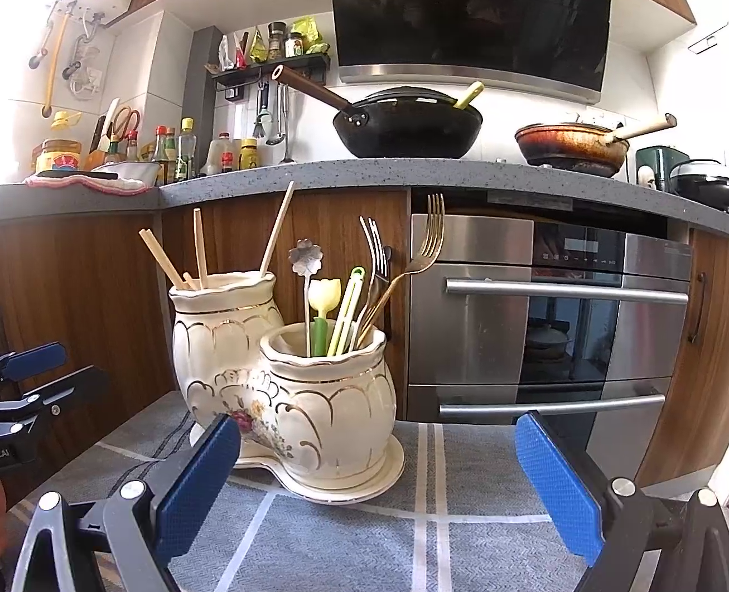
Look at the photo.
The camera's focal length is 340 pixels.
the double holder seen at <290, 381> → the gold-coloured fork seen at <429, 235> length (m): 0.137
point <256, 392> → the metal flower seen at <305, 260> length (m): 0.111
the steel fork seen at <380, 269> → point <124, 341> length (m): 0.509
the green stem seen at <320, 338> → point <221, 381> length (m): 0.076
the grey-blue woven cloth seen at <435, 543> → the black wok seen at <407, 124> length (m): 0.704
point <272, 203> → the rusty-brown pan seen at <571, 143> length (m): 0.670
